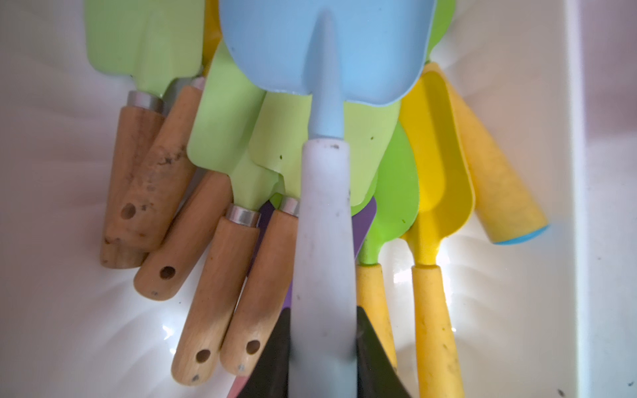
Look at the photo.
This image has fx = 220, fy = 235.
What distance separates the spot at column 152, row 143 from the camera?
116 millimetres.

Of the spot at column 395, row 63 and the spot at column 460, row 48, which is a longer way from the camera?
The spot at column 460, row 48.

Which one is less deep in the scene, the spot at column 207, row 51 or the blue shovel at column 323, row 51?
The blue shovel at column 323, row 51.

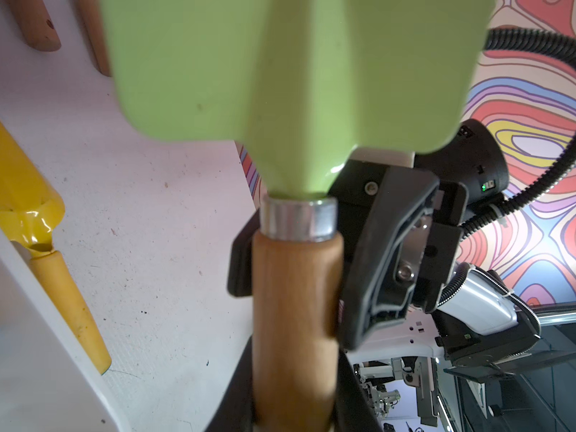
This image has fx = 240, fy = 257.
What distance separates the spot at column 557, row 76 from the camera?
519 millimetres.

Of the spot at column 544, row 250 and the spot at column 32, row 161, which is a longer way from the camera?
The spot at column 544, row 250.

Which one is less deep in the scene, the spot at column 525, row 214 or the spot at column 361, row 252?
The spot at column 361, row 252.

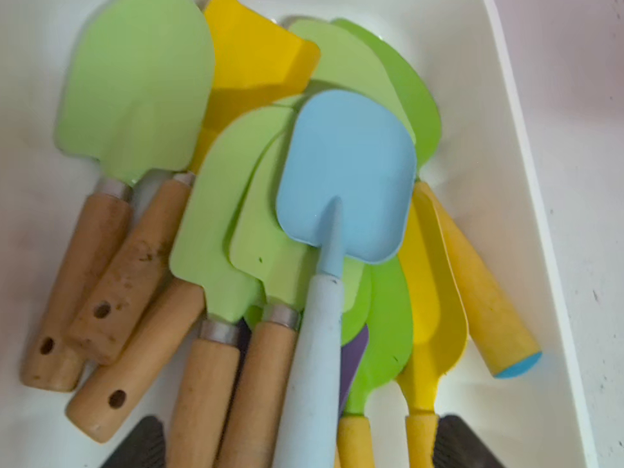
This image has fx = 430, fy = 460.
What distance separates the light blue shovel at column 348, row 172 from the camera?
226 millimetres.

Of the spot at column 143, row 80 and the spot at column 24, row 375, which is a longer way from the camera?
The spot at column 143, row 80.

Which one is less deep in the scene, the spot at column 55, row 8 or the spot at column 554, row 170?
The spot at column 55, row 8.

